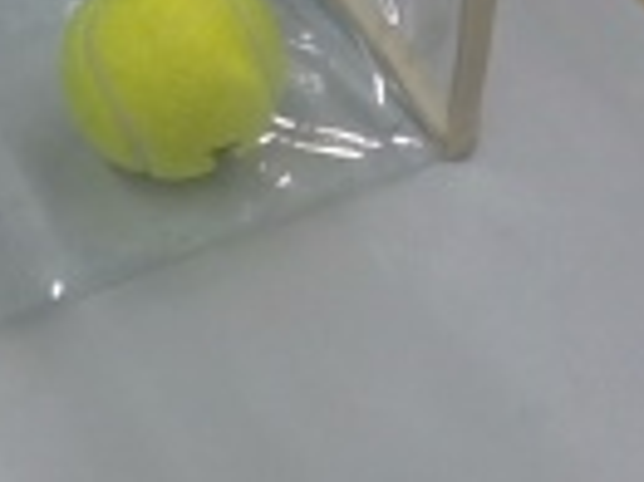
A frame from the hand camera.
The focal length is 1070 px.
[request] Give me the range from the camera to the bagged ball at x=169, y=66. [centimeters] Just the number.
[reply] 29.8
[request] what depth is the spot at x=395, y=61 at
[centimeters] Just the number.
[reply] 38.4
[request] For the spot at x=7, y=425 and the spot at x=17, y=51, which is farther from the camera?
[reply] spot at x=17, y=51
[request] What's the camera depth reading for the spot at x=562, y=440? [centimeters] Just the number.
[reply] 31.7
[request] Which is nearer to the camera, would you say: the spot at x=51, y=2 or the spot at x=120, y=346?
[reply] spot at x=120, y=346
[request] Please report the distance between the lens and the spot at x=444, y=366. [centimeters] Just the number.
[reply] 32.4
